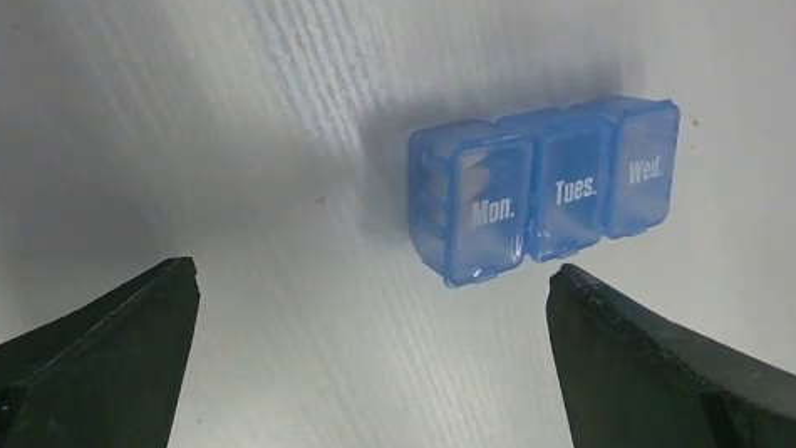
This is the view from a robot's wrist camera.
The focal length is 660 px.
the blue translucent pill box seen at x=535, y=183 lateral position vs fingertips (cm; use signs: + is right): +4.4
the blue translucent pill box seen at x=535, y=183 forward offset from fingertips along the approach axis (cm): 3.4
